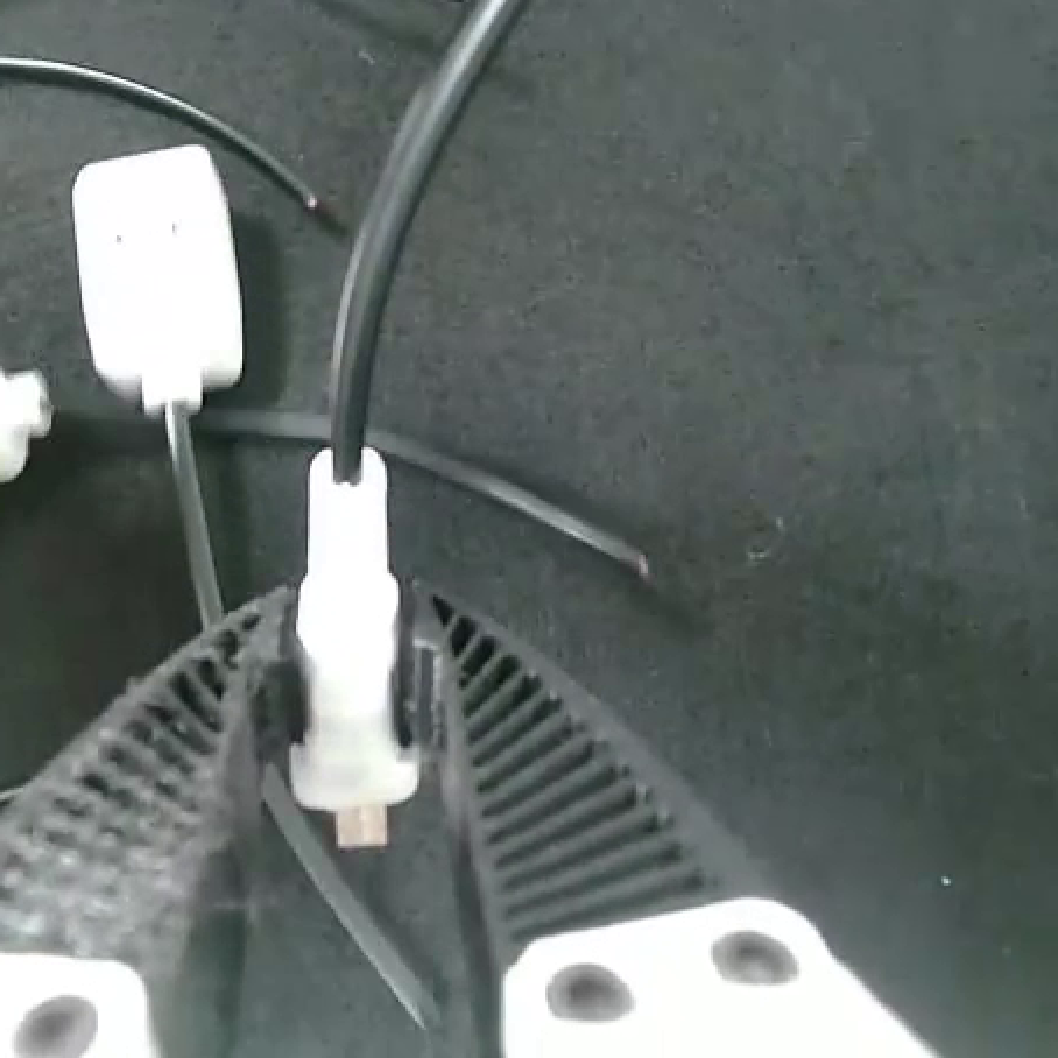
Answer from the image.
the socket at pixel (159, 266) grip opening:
32 millimeters
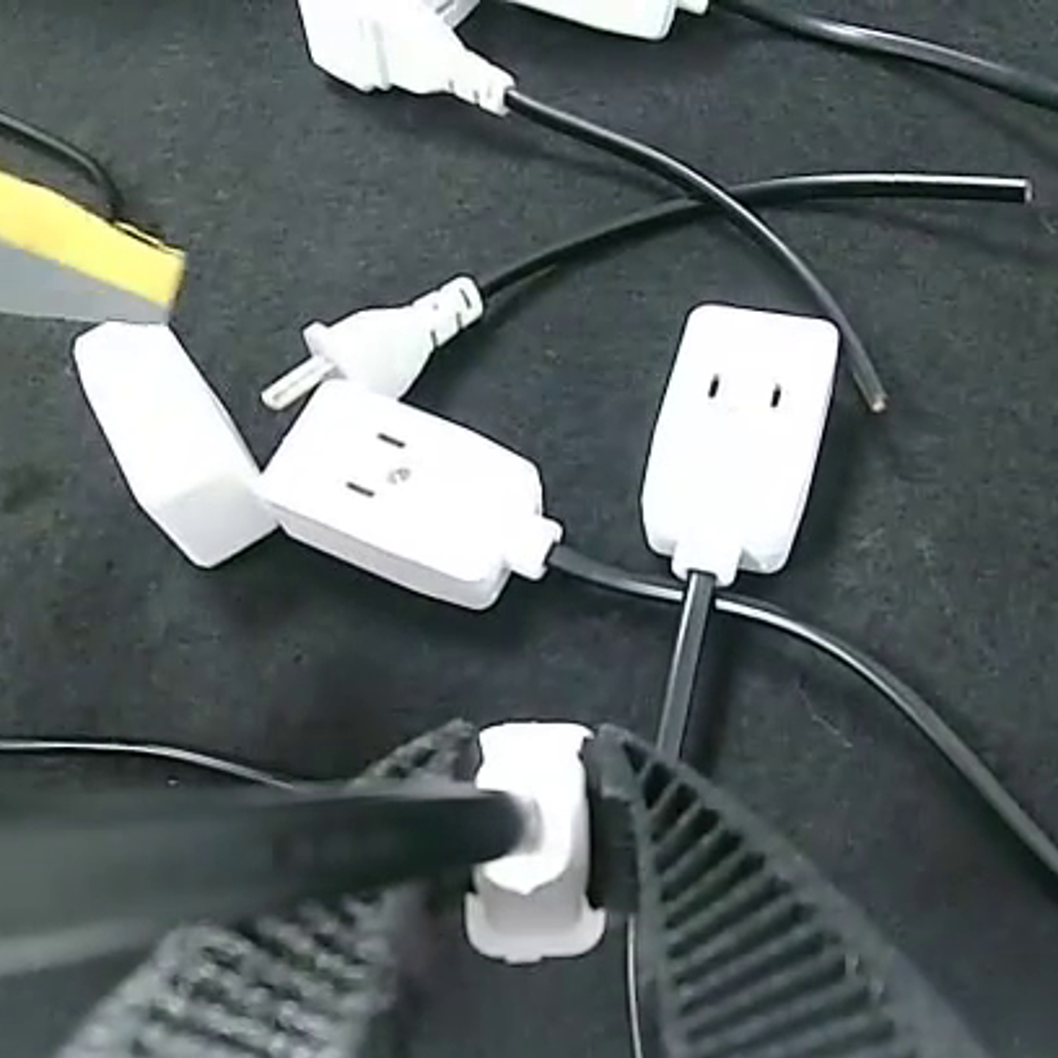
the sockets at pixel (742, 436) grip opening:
31 millimeters
